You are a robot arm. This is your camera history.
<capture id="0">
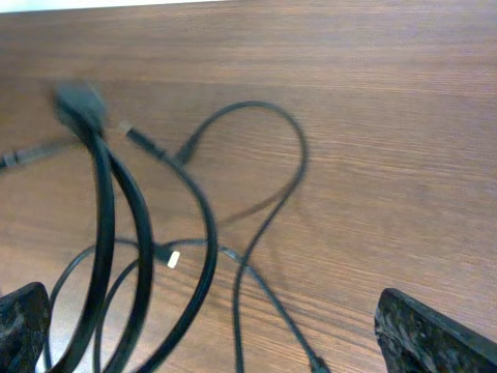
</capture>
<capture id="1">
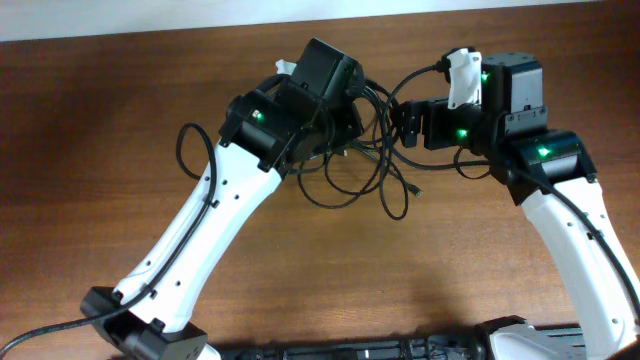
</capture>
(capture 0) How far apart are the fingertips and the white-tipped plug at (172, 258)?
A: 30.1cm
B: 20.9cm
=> A
